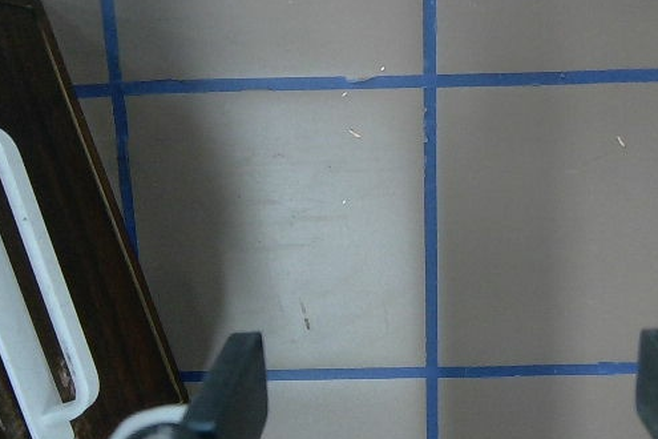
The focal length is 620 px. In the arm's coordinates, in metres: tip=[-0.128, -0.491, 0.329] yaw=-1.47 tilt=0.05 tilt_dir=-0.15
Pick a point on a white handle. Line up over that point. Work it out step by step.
White handle: at (47, 417)
Going straight down, the gripper lands at: (425, 178)
Gap right in the image ≈ -0.207 m
Gap up in the image ≈ -0.102 m
Image right, in the arm's axes = (cos(yaw), sin(yaw)) = (cos(-1.47), sin(-1.47)) = (0.101, -0.995)
Image up, in the arm's axes = (-sin(yaw), cos(yaw)) = (0.995, 0.101)
Move = gap right × image right + gap up × image up = -0.207 × (0.101, -0.995) + (-0.102) × (0.995, 0.101) = (-0.122, 0.196) m
New position = tip + move = (-0.128, -0.491) + (-0.122, 0.196) = (-0.250, -0.295) m
Length of the move = √((-0.122)² + 0.196²) = 0.231 m
Lined up before moving (within 0.02 m)? 0.231 ≥ 0.02, so no
